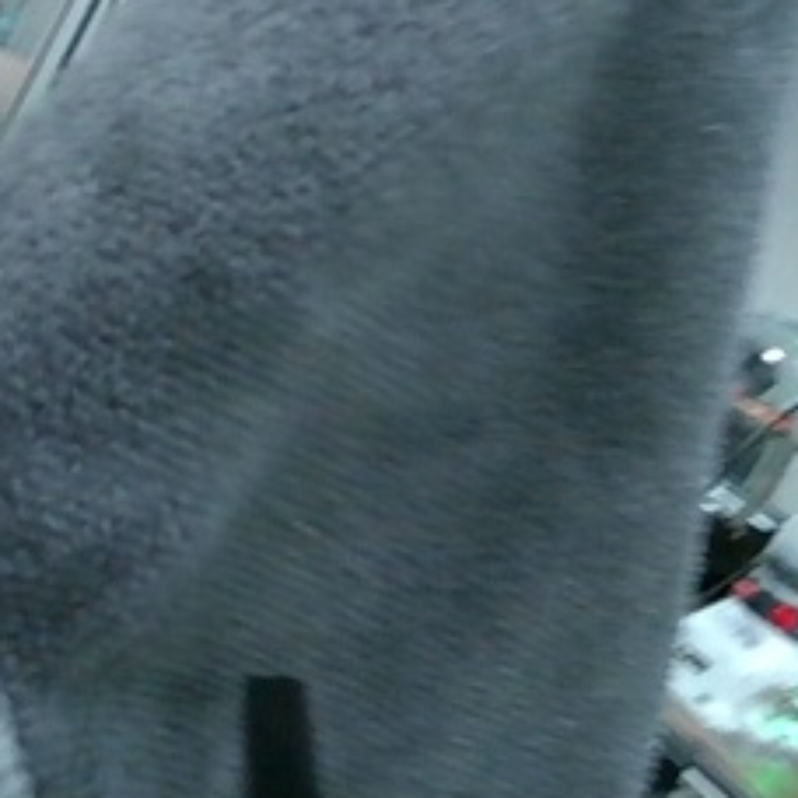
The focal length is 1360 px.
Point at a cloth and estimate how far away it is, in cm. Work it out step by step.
Position in the image: (407, 260)
Edge pixels: (29, 111), (752, 279)
Size in pixels = √((752 - 29)² + (279 - 111)²) = 742 px
True size ≈ 8.7 cm
Distance = focal length · true size / size in pixels = 1360 · 8.7 / 742 = 15.9 cm
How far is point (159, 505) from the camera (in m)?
0.140
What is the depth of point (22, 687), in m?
0.136
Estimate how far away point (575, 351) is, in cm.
16.1
